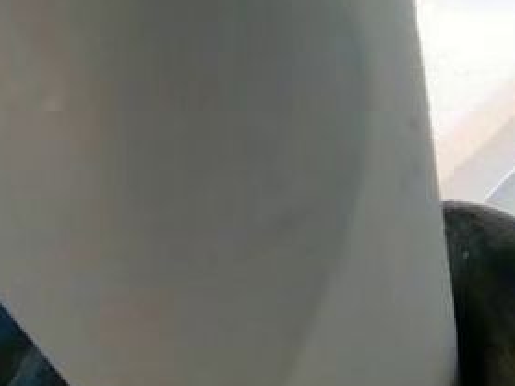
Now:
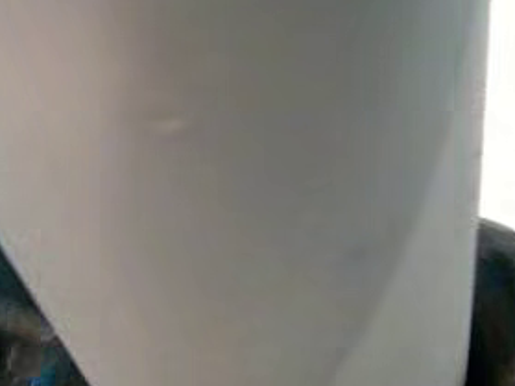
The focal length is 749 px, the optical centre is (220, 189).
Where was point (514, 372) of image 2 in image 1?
on the gripper
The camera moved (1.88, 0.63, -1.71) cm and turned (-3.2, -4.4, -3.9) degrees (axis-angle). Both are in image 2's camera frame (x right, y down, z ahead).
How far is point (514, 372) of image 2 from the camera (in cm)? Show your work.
In image 1: it moves with the camera, so can't triangulate
Estimated depth ≈ 6.1 cm
